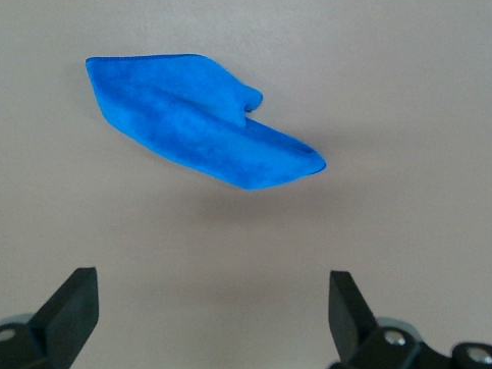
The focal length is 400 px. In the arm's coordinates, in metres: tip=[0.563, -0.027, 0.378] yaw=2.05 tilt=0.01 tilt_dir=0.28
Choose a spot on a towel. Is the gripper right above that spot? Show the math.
Towel: pixel (180, 105)
Going straight down, the gripper lands at: (232, 145)
Error right in the picture ≈ -0.068 m
Error up in the picture ≈ 0.053 m
Picture right, in the arm's axes = (cos(yaw), sin(yaw)) = (cos(2.05), sin(2.05)) = (-0.461, 0.887)
Picture up, in the arm's axes = (-sin(yaw), cos(yaw)) = (-0.887, -0.461)
Move = error right × picture right + error up × picture up = -0.068 × (-0.461, 0.887) + 0.053 × (-0.887, -0.461) = (-0.016, -0.085) m
Goal = tip + move = (0.563, -0.027) + (-0.016, -0.085) = (0.547, -0.112) m
Distance to move = √((-0.016)² + (-0.085)²) = 0.086 m
Lined up (within 0.02 m)? 0.086 ≥ 0.02, so no
